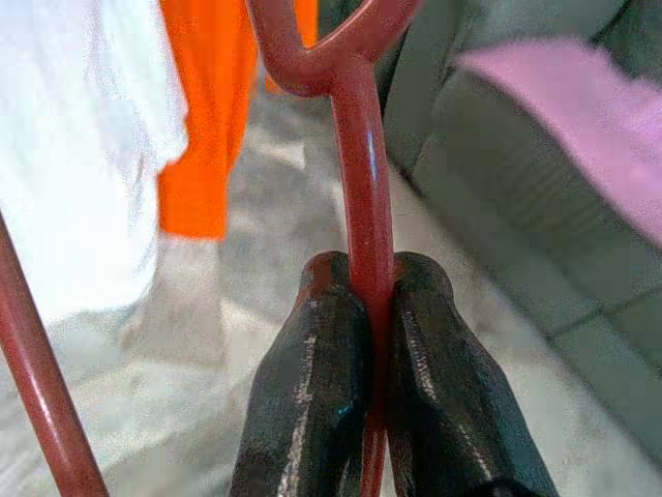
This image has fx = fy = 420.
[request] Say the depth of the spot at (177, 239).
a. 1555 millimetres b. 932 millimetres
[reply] b
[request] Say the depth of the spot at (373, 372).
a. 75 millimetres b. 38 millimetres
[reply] a
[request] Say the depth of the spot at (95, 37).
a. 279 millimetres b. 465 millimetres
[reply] b
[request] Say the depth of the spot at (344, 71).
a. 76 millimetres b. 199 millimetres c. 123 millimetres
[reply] a
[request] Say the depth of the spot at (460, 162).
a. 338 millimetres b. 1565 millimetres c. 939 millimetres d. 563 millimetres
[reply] c
